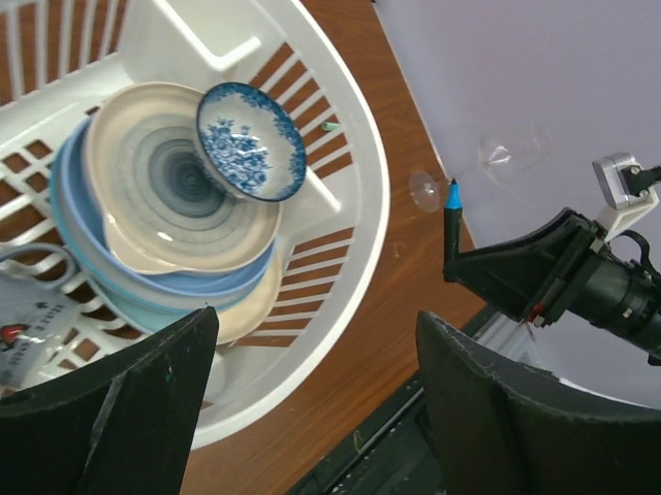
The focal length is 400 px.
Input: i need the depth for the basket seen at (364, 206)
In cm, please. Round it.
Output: 41 cm
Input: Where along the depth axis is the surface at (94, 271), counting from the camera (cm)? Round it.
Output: 29 cm
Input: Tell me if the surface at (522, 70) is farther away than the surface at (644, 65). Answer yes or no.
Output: yes
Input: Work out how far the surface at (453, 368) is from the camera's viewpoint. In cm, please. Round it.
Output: 10 cm
